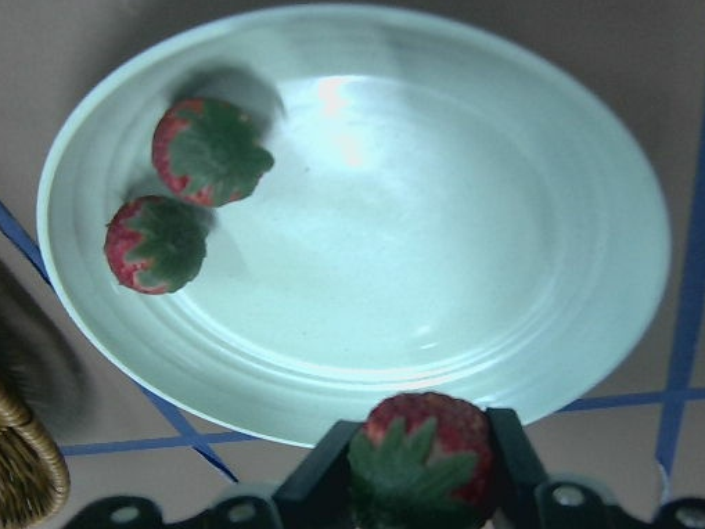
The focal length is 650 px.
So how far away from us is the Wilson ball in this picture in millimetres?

Wilson ball not visible

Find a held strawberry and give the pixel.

(x=421, y=486)

